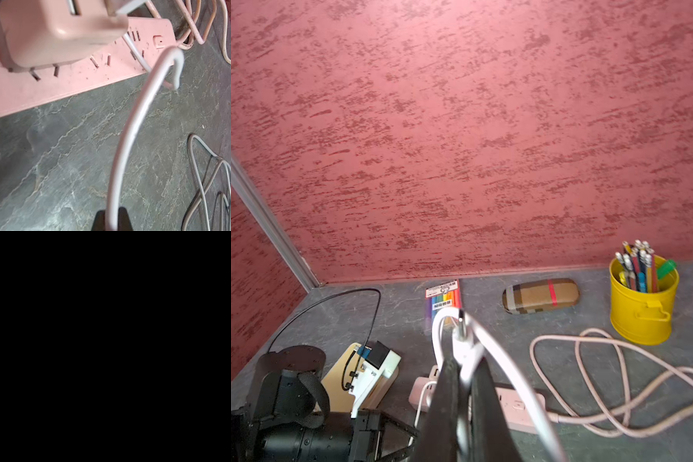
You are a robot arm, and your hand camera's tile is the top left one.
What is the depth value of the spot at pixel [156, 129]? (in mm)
about 228 millimeters
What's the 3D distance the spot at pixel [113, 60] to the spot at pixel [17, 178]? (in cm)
about 9.2 centimeters
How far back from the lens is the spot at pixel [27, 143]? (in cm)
about 12.8 centimeters
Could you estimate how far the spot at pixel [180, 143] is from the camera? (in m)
about 0.261 meters
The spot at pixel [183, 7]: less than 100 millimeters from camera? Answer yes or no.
no
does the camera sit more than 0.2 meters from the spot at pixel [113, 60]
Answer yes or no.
no
